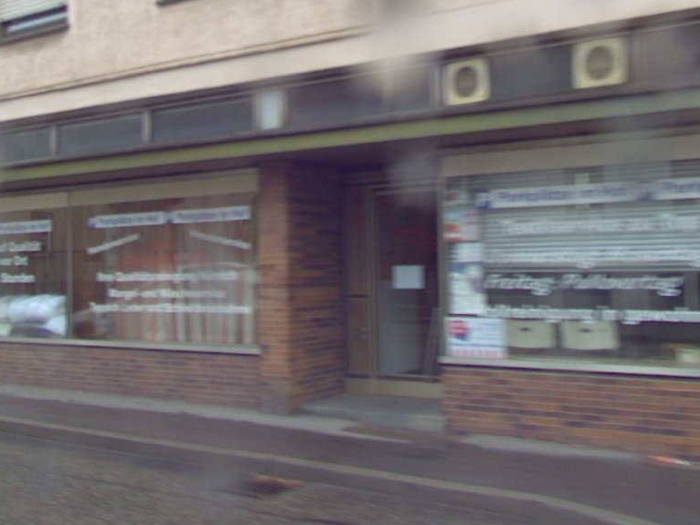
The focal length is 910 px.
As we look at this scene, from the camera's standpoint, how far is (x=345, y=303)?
9.10m

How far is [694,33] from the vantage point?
7.40 m

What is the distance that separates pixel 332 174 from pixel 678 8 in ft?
12.0

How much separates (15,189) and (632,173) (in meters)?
7.21

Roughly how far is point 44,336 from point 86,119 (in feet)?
8.26

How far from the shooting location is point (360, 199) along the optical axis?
9.47 meters

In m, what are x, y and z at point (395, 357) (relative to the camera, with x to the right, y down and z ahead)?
(0.46, 0.96, 9.57)

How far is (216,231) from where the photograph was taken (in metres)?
9.16

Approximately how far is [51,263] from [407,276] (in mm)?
6103

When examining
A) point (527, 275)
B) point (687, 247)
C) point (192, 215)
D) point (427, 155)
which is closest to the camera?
point (687, 247)

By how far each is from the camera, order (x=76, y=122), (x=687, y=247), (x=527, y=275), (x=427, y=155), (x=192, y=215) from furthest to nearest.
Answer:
(x=76, y=122), (x=192, y=215), (x=427, y=155), (x=527, y=275), (x=687, y=247)

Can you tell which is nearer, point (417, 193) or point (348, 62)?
point (348, 62)

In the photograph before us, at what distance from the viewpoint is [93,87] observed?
9406 mm

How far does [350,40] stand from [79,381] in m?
4.96

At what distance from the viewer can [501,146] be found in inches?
293

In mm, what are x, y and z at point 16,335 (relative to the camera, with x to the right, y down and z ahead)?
(-4030, 861, 10750)

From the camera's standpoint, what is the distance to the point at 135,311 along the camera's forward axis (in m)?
10.6

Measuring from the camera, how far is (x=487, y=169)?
7.57 metres

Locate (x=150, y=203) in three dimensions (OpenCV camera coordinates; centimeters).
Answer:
(-234, -66, 1046)

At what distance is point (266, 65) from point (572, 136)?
2.82 metres

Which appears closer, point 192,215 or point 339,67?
point 339,67

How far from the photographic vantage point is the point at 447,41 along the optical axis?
24.2 feet
